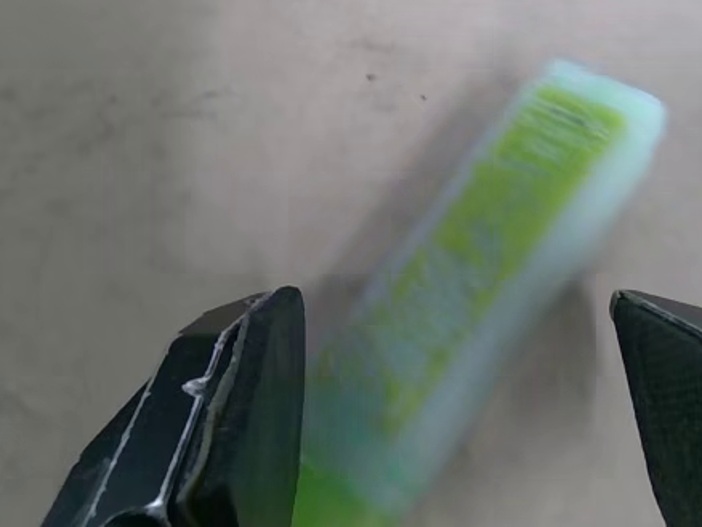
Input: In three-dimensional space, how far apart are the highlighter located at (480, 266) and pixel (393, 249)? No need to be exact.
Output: 19 millimetres
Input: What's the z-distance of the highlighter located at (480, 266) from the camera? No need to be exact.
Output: 96 millimetres
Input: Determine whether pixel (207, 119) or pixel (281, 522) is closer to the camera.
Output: pixel (281, 522)
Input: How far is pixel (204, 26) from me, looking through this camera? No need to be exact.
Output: 127 millimetres
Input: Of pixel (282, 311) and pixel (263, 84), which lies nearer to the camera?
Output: pixel (282, 311)
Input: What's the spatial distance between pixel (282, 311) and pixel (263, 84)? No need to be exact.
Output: 53 millimetres
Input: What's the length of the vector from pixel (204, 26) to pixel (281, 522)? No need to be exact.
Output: 96 millimetres
